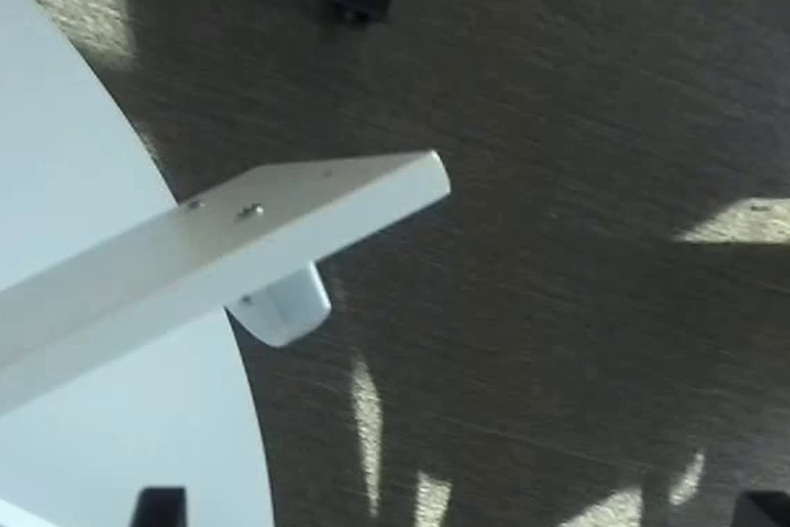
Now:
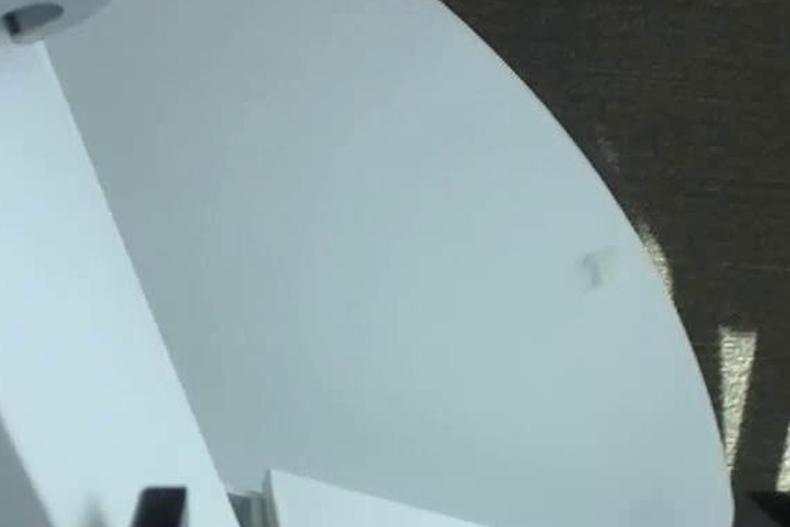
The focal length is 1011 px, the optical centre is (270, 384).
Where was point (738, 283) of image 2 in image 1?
[439, 434]
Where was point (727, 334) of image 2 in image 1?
[425, 480]
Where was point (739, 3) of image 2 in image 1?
[467, 185]
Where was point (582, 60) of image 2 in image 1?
hidden
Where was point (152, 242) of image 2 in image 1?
out of view
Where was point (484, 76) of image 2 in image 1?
[85, 95]
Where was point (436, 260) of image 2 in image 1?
[19, 252]
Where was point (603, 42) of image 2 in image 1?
hidden
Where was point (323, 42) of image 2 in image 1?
out of view
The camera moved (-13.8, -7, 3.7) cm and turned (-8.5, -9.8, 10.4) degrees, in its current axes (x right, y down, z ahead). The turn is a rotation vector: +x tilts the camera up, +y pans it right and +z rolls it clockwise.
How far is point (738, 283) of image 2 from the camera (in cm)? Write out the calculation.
Same point in image 1: (439, 434)
Lens distortion: small
With the camera's turn undone = (439, 434) rotated by (8.5, 9.8, -10.4) degrees = (618, 234)
Disparity in x = 618 - 738 = -120 px
Pixels from centre = 618 - 270 = 348 px
Depth = (focal length * move right - pixels from centre * move ahead) / disparity = (1011 * (-13.8) - 348 * 3.7) / (-120) = (-13951.8 - 1287.6) / (-120) = -15239.4 / (-120) = 127.0 cm
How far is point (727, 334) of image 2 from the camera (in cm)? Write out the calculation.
Same point in image 1: (425, 480)
Lens distortion: small
With the camera's turn undone = (425, 480) rotated by (8.5, 9.8, -10.4) degrees = (609, 284)
Disparity in x = 609 - 727 = -118 px
Pixels from centre = 609 - 270 = 339 px
Depth = (focal length * move right - pixels from centre * move ahead) / disparity = (1011 * (-13.8) - 339 * 3.7) / (-118) = (-13951.8 - 1254.3) / (-118) = -15206.1 / (-118) = 128.9 cm
